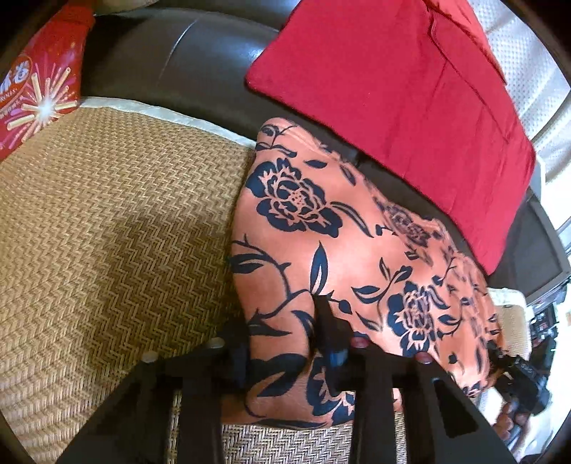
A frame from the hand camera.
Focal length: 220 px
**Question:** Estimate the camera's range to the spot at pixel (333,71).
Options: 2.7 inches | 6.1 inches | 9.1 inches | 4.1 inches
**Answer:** 9.1 inches

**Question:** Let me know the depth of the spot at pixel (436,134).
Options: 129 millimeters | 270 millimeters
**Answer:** 270 millimeters

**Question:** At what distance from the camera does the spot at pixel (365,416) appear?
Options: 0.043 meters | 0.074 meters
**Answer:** 0.043 meters

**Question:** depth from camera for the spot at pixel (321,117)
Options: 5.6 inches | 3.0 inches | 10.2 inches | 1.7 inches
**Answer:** 10.2 inches

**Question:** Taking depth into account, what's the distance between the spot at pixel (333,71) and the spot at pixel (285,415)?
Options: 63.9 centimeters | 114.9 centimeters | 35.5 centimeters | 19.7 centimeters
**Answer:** 35.5 centimeters

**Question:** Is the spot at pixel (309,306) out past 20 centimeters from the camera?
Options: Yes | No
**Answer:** No

